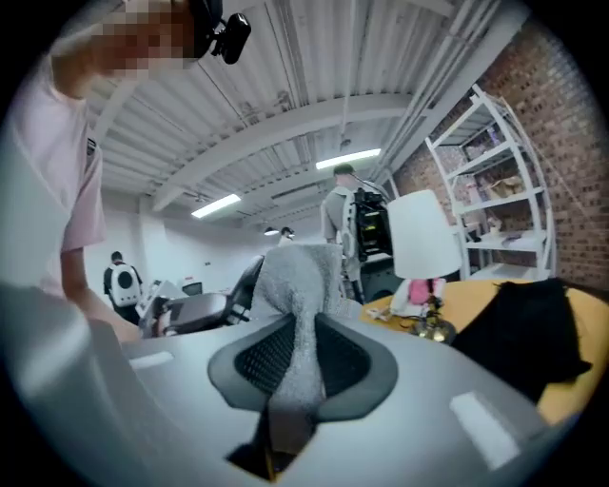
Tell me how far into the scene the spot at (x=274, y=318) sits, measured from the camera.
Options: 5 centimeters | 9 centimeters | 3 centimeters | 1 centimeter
9 centimeters
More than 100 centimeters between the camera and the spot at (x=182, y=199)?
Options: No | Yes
Yes
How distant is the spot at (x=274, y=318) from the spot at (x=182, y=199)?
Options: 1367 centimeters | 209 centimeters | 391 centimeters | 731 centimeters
391 centimeters
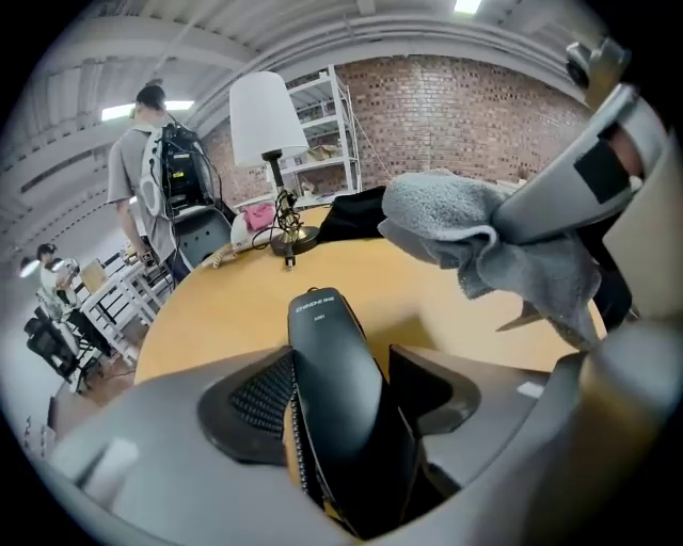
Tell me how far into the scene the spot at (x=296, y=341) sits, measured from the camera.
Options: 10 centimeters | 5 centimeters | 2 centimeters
10 centimeters
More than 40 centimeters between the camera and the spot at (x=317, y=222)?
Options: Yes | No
Yes
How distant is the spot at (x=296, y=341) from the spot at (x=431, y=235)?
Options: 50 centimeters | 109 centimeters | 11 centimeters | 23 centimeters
11 centimeters
